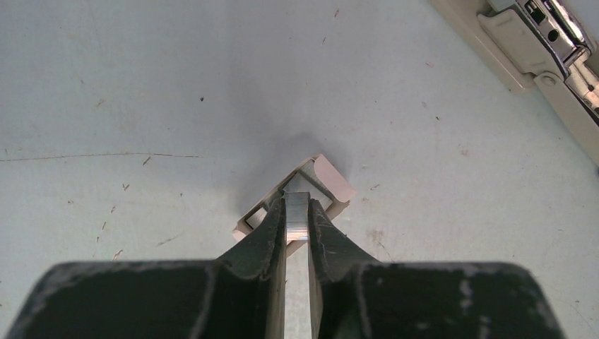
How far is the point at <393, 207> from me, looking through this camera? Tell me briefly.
Approximately 178 mm.
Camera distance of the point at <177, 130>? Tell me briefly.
Roughly 164 mm from the viewpoint.
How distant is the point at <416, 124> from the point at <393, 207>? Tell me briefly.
Around 49 mm.
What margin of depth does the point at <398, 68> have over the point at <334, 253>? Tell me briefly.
The gap is 82 mm.
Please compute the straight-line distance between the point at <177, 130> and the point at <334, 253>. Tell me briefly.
That's roughly 120 mm.
